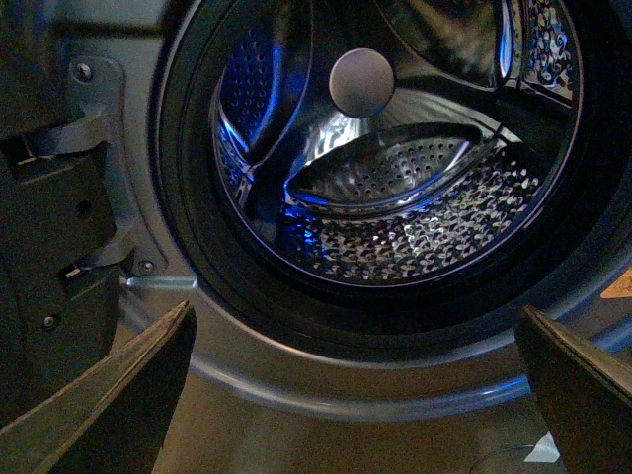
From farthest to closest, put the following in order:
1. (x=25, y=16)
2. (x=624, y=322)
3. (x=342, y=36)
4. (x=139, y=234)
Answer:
(x=342, y=36)
(x=624, y=322)
(x=139, y=234)
(x=25, y=16)

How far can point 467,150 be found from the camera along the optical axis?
715 millimetres

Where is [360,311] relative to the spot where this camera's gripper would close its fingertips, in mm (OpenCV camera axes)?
(34, 48, 282)

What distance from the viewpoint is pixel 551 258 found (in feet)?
1.111

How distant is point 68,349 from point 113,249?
0.069 metres

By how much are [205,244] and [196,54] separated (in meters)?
0.130

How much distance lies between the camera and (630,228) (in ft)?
1.008

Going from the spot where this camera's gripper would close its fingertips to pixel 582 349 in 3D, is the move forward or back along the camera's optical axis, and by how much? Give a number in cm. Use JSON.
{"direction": "back", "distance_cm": 2.4}

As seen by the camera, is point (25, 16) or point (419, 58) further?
point (419, 58)

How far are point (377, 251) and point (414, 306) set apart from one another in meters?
0.172

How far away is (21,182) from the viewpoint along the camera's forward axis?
0.655ft

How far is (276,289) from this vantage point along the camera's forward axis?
1.176 ft

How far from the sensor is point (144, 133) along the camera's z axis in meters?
0.247

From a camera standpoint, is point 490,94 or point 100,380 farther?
point 490,94

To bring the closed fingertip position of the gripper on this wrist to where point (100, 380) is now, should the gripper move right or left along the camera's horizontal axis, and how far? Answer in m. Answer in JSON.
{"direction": "left", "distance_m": 0.048}

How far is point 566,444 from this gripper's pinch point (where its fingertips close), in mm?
52

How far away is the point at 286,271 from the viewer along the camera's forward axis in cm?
39.0

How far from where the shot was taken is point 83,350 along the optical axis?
261 millimetres

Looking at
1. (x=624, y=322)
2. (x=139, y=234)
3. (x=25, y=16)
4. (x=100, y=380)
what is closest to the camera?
(x=100, y=380)

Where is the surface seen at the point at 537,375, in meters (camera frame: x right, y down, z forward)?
(0.050, 0.030, 0.088)

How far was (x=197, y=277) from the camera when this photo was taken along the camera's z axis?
31.2 cm

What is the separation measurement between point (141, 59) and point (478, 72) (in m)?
0.597

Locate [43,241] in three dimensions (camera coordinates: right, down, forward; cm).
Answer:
(-15.1, -0.1, 21.8)

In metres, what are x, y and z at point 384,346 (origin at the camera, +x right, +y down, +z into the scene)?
(0.064, 0.096, 0.366)

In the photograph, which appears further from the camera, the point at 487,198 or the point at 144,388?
the point at 487,198

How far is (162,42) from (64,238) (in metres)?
0.126

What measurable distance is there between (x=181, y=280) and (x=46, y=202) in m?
0.119
